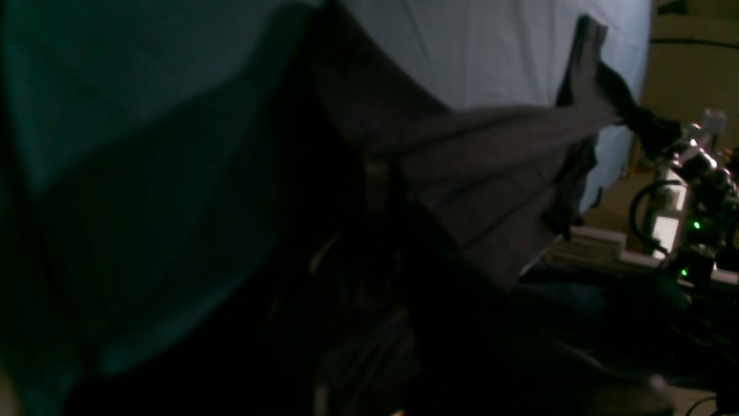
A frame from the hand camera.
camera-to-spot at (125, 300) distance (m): 0.130
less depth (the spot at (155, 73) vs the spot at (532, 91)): spot at (155, 73)
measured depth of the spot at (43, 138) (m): 0.103
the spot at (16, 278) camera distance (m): 0.105
